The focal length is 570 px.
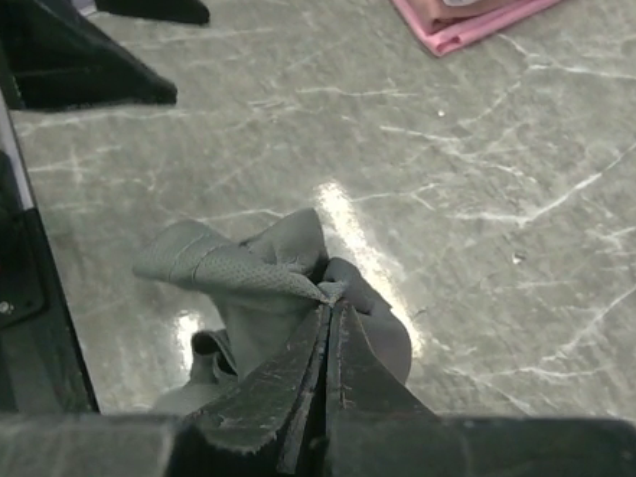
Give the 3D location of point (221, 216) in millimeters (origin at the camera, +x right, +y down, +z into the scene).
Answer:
(-98, -22, 588)

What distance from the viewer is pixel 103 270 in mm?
585

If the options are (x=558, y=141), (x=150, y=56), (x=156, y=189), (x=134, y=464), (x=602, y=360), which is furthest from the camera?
(x=150, y=56)

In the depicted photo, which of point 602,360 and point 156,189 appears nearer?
point 602,360

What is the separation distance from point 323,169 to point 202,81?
0.599ft

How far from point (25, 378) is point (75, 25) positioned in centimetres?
38.2

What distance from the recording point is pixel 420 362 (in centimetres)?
51.0

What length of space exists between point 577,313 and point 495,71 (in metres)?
0.275

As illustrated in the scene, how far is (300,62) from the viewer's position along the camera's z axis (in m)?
0.644

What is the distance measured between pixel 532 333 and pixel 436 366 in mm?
94

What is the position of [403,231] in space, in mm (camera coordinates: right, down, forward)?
(84, -7, 557)

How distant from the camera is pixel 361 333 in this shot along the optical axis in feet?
0.394

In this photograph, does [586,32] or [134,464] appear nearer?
[134,464]

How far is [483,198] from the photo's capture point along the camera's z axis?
0.559 metres

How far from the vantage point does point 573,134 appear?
22.48 inches

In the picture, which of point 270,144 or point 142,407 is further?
point 270,144

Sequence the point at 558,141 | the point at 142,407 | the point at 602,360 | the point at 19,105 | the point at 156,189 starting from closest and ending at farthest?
the point at 19,105 < the point at 602,360 < the point at 142,407 < the point at 558,141 < the point at 156,189

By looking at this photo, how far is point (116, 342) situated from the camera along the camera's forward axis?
555 millimetres

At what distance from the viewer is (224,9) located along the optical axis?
0.686 metres

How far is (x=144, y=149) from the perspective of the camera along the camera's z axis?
0.630m

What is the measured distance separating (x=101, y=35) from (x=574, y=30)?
52.2 cm

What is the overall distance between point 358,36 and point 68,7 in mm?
410

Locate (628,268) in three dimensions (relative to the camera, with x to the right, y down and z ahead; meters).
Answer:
(0.292, 0.029, 0.515)
